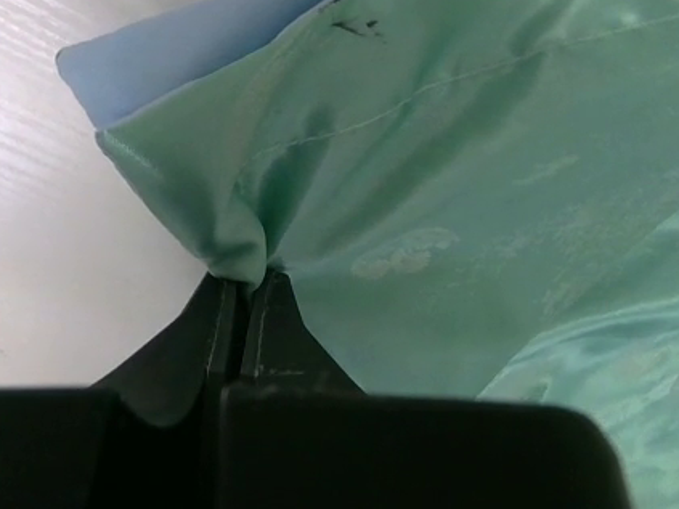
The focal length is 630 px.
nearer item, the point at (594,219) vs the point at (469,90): point at (469,90)
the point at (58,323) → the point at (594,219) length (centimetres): 18
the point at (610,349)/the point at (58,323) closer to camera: point at (58,323)
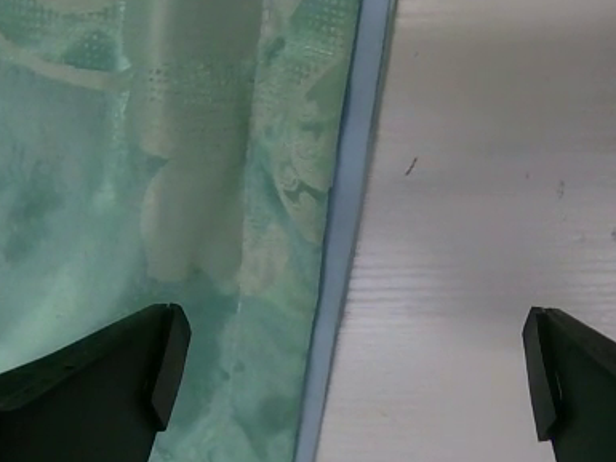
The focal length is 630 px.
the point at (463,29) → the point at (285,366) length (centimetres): 13
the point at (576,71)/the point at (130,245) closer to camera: point at (576,71)
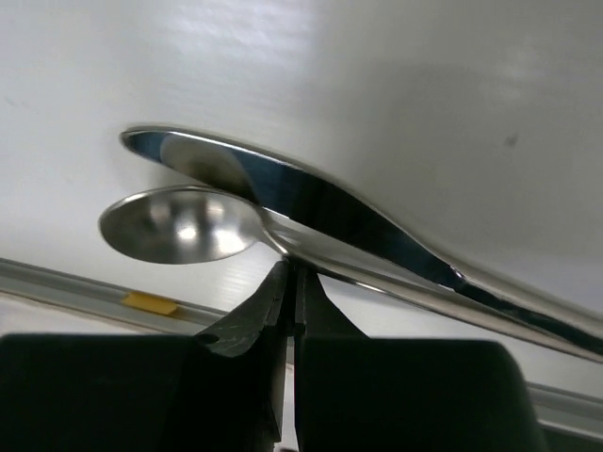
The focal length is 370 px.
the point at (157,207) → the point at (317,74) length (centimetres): 7
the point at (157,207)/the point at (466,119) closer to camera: point at (466,119)
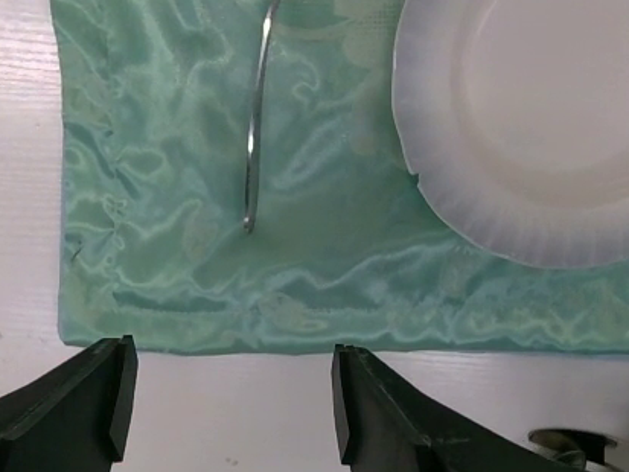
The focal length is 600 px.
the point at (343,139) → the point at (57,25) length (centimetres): 16
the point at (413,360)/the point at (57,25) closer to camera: point at (57,25)
